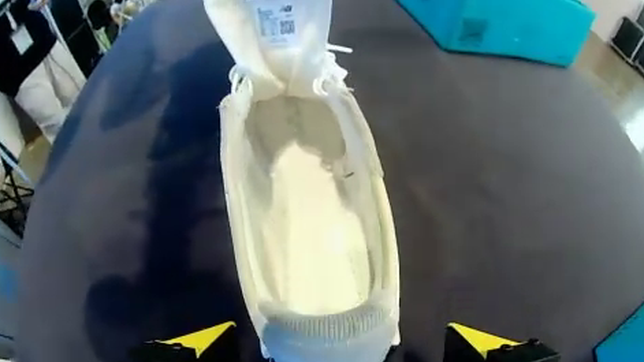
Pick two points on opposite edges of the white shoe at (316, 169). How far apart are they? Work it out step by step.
Physical size ≈ 7.4 cm
Endpoints: (224, 184), (379, 159)
Size in pixels = sqrt((379 - 224)^2 + (184 - 159)^2) = 157 px
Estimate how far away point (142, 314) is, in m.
0.186
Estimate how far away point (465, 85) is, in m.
0.303
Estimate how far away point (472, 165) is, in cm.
24.8
